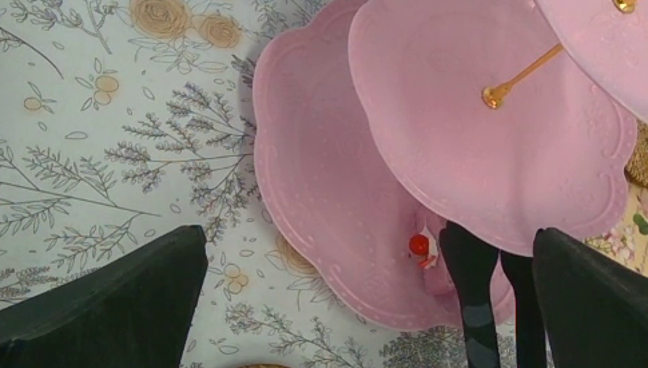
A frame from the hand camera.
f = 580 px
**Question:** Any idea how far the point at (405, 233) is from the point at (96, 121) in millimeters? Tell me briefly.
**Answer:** About 211 mm apart.

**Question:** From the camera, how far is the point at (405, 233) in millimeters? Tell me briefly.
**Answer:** 404 mm, roughly.

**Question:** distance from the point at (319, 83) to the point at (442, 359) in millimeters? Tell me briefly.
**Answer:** That's roughly 209 mm.

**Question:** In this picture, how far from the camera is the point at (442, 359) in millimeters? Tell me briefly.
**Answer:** 390 mm from the camera.

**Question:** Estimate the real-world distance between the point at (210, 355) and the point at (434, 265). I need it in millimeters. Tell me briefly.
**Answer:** Roughly 154 mm in a straight line.

